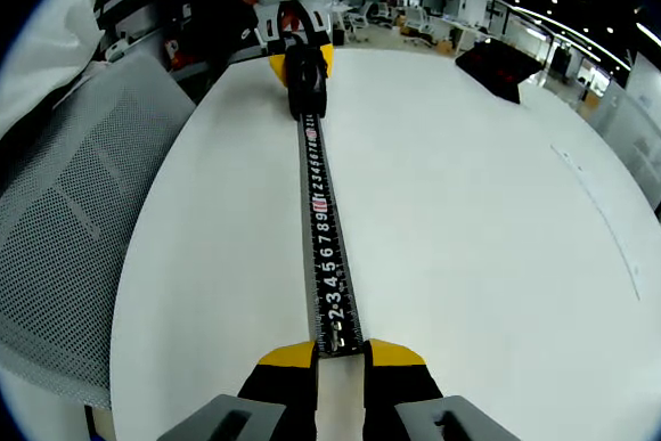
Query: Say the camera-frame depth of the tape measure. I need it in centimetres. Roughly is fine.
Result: 12cm.
